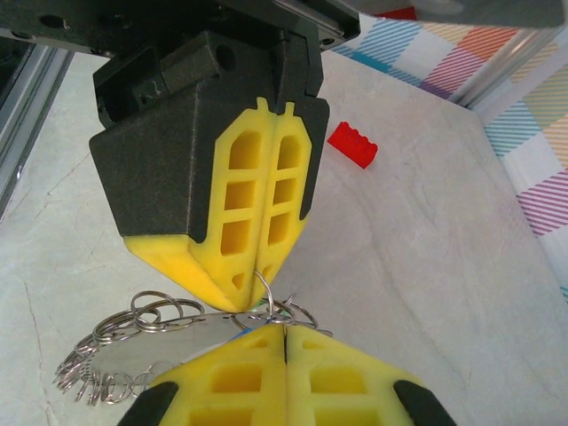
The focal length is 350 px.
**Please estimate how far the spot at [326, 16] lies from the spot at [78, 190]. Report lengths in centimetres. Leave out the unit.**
26.0

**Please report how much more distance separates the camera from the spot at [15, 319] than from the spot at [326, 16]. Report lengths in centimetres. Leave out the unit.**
11.6

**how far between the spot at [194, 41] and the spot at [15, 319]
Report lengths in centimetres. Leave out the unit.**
24.3

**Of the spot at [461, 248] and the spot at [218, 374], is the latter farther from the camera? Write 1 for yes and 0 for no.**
0

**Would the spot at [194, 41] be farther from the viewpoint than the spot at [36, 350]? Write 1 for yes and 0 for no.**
0

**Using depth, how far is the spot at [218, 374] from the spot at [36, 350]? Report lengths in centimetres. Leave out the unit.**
22.1

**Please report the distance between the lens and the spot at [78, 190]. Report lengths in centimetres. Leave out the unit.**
29.1

